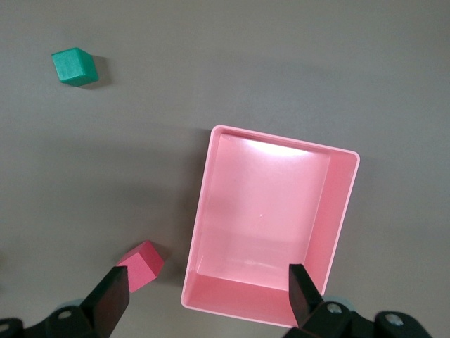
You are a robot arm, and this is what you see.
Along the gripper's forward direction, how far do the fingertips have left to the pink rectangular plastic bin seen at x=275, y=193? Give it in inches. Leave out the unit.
14.6
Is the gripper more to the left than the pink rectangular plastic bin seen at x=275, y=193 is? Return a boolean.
true
